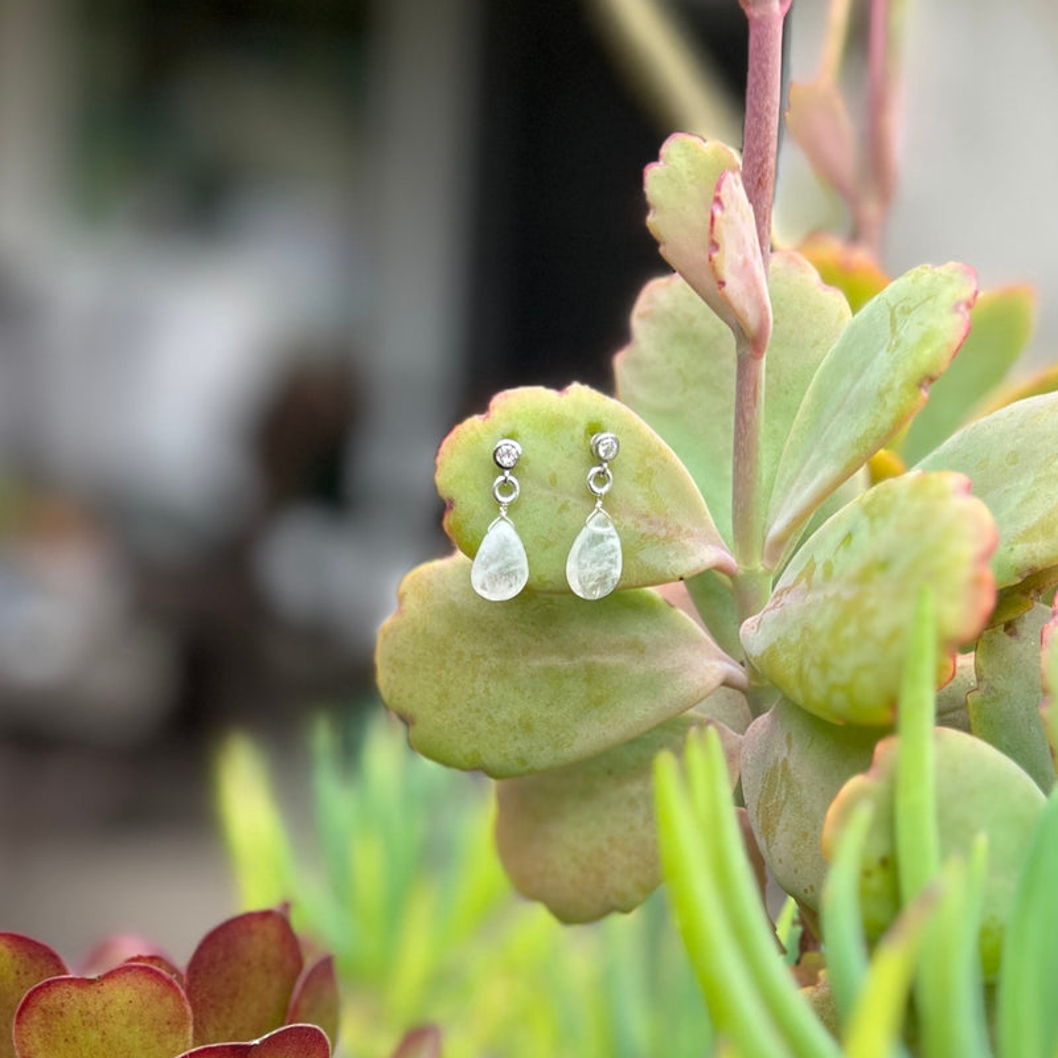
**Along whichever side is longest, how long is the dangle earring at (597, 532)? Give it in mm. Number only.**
24

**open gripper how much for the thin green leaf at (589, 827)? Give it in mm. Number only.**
28

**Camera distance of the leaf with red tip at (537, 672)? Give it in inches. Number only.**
13.4

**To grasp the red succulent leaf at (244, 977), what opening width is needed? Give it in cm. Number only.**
1.7

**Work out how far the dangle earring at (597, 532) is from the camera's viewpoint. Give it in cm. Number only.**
32.4

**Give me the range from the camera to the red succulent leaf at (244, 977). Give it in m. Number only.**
0.352

